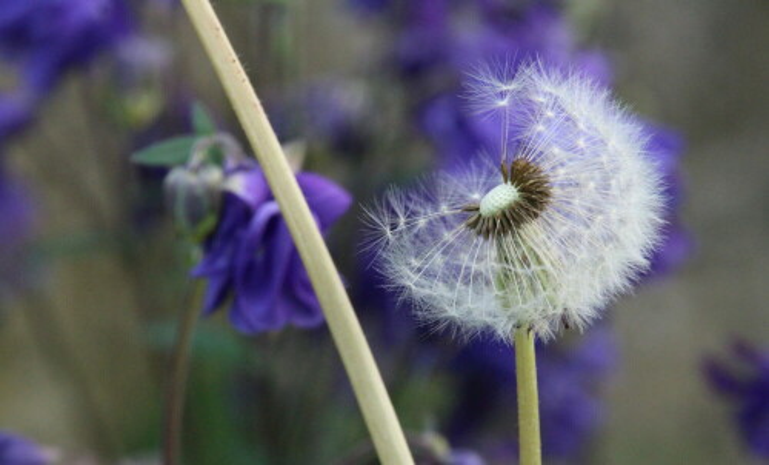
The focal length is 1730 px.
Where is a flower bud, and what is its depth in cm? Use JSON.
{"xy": [194, 197], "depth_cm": 38.1}
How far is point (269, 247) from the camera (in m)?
0.37
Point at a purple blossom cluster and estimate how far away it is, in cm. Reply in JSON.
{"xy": [265, 253], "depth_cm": 37.4}
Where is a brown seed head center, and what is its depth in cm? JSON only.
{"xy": [515, 208], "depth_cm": 28.9}
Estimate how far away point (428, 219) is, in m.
0.31
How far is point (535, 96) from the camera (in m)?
0.32
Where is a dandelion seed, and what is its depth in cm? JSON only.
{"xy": [528, 213], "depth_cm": 29.1}
